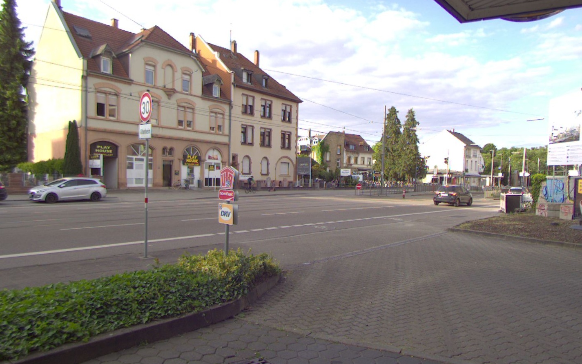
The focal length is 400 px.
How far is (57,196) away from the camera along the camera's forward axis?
23901 millimetres

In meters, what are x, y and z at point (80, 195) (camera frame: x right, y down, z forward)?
(-13.32, 0.85, 24.99)

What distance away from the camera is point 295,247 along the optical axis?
995 centimetres

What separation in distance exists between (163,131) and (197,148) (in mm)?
4347

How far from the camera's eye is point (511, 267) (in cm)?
759

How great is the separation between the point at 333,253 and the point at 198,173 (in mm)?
34093

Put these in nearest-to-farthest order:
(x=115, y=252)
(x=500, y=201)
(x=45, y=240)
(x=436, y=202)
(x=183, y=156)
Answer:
(x=115, y=252) < (x=45, y=240) < (x=500, y=201) < (x=436, y=202) < (x=183, y=156)

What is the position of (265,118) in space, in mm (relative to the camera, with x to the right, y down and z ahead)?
(-3190, -7390, 49335)

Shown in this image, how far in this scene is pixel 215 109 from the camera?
1697 inches

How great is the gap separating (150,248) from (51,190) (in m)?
18.2

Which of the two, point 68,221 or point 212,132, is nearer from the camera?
point 68,221

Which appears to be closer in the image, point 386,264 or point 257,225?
point 386,264

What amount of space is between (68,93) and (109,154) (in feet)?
18.8

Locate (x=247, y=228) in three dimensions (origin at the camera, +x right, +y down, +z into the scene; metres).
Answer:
(-1.48, 1.52, 13.44)

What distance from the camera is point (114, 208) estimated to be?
17.8 metres

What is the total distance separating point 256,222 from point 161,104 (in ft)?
88.7

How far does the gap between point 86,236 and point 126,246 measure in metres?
1.95

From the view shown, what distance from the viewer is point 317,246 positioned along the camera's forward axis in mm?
10237

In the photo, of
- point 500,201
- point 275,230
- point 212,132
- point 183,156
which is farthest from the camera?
point 212,132

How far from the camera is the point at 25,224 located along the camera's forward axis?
12267mm

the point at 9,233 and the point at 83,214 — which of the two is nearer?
the point at 9,233

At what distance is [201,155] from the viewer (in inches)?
1646

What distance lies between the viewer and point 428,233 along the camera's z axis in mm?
12972
